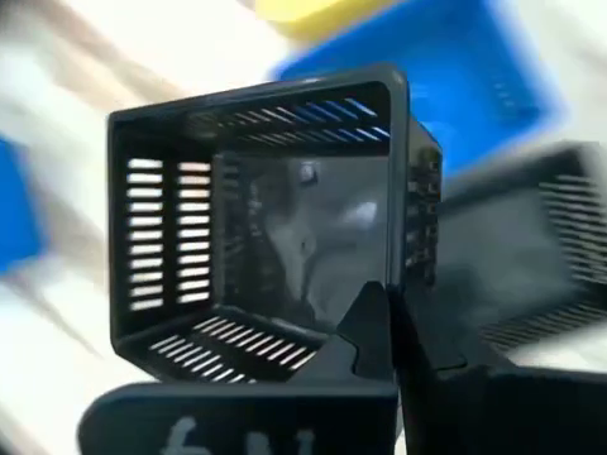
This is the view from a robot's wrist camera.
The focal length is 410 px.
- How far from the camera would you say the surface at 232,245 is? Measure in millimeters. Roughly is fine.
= 212
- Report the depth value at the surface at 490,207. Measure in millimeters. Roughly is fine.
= 307
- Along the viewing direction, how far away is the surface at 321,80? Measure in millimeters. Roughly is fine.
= 116
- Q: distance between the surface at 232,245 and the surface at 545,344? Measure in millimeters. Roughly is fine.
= 231
